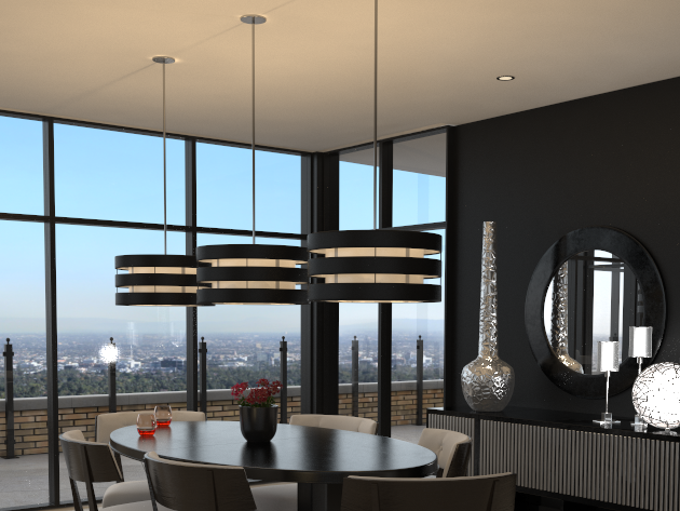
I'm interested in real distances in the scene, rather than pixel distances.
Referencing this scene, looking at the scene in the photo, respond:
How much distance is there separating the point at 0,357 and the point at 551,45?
411 centimetres

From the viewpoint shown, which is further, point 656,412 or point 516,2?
point 656,412

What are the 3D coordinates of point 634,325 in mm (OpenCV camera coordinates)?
(1755, 416, 5636)

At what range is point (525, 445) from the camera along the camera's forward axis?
5498 mm

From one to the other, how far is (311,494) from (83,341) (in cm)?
338

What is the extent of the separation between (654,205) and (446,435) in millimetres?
2037

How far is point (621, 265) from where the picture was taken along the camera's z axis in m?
5.74

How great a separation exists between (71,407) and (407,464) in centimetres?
379

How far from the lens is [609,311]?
228 inches

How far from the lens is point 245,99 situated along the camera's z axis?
20.6 ft

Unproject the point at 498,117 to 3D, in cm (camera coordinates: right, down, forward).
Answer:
(108, -93, 665)

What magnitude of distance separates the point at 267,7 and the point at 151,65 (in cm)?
123

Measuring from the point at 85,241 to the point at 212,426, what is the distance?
2415mm

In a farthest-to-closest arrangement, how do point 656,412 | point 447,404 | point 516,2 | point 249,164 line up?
1. point 249,164
2. point 447,404
3. point 656,412
4. point 516,2

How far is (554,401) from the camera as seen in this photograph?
6100 millimetres

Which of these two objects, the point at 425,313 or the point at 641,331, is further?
the point at 425,313

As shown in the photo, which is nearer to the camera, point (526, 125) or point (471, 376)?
point (471, 376)

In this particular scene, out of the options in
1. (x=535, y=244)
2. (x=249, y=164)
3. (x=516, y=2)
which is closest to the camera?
(x=516, y=2)

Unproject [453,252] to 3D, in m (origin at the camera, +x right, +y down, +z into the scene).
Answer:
(0.82, -0.02, 6.92)

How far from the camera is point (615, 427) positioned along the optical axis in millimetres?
5098

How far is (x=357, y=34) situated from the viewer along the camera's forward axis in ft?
15.9

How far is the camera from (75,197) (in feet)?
22.8

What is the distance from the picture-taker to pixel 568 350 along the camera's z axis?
6.02 m
